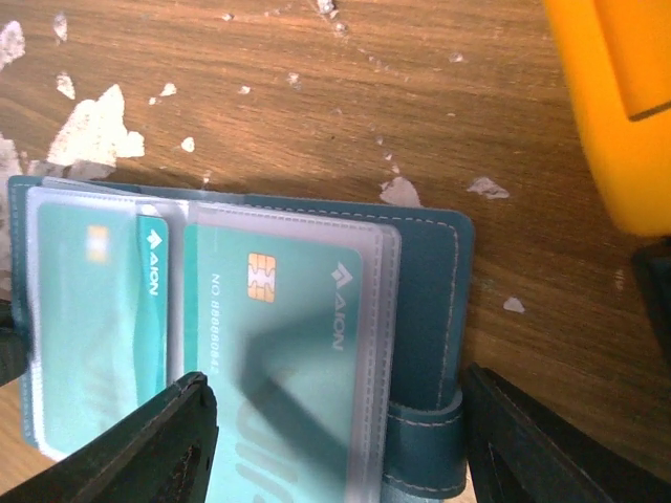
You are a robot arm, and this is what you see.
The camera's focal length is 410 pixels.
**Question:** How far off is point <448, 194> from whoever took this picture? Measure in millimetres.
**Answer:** 94 millimetres.

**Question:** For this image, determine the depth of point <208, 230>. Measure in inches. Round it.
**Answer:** 4 inches.

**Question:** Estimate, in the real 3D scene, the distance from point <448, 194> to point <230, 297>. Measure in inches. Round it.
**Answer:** 2 inches.

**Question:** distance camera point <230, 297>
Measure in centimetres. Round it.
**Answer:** 10 centimetres.

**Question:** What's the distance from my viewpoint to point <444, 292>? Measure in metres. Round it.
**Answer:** 0.09 metres.

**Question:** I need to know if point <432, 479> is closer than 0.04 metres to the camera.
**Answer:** No.

